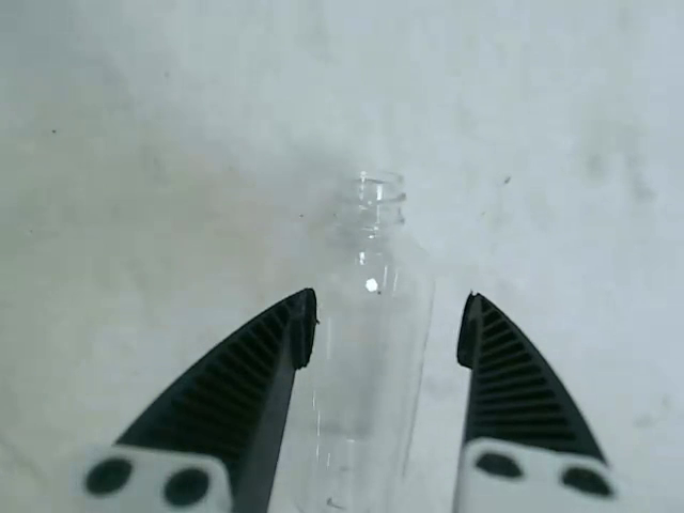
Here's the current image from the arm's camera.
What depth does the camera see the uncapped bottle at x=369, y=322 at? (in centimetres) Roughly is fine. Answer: I'd estimate 17 cm.
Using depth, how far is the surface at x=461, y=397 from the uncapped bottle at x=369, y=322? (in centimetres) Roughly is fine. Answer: Roughly 5 cm in a straight line.
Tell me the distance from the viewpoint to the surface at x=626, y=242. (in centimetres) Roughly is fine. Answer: I'd estimate 16 cm.
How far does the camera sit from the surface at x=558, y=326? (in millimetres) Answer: Its depth is about 170 mm.
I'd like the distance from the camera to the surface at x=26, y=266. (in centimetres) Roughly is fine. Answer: Looks like 17 cm.
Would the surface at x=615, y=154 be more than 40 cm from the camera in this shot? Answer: No
